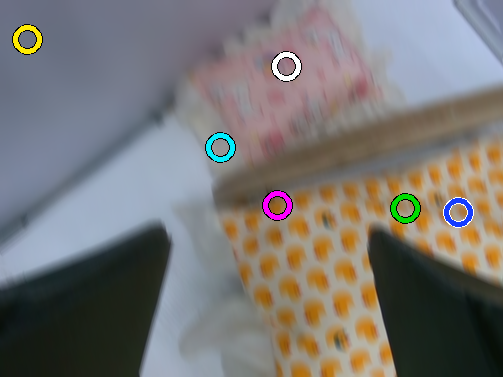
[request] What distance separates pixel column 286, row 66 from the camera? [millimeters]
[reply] Around 391 millimeters.
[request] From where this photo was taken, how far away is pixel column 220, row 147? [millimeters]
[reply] Around 404 millimeters.
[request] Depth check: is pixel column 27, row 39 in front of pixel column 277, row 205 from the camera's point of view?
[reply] Yes.
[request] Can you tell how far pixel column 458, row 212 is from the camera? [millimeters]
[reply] Around 281 millimeters.
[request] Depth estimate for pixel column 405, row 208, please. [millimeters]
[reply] Around 278 millimeters.
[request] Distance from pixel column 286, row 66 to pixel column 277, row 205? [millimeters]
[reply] Around 193 millimeters.
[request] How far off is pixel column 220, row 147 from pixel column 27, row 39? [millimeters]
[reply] Around 214 millimeters.
